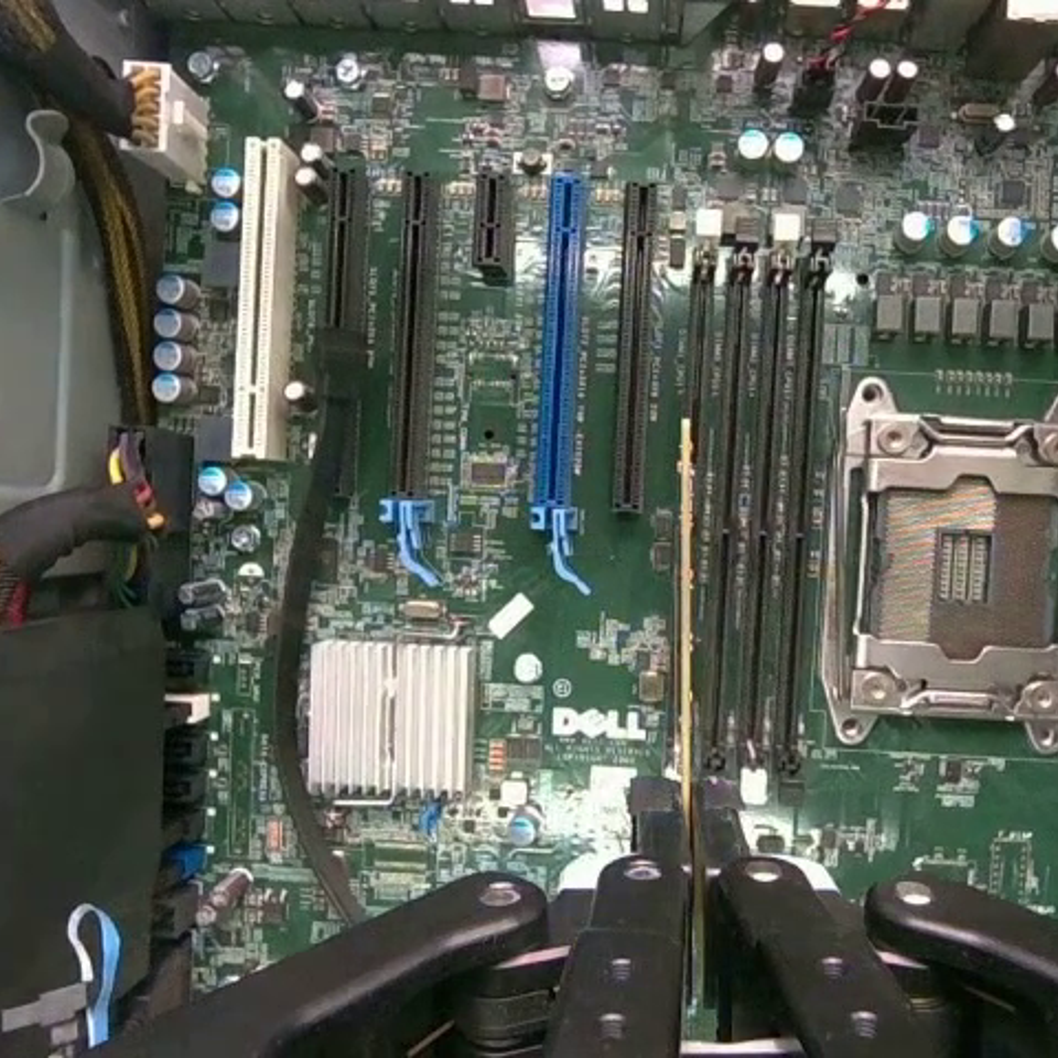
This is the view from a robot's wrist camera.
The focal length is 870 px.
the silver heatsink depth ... 24.2 centimetres
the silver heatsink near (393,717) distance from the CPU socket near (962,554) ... 16.6 centimetres
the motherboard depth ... 24.8 centimetres
